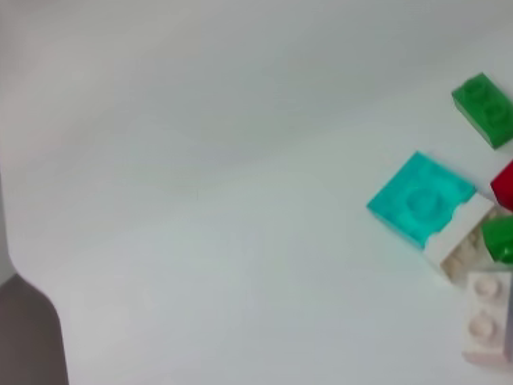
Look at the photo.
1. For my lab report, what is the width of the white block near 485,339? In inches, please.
0.6 in
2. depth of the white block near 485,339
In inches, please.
11.2 in
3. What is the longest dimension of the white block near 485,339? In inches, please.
1.3 in
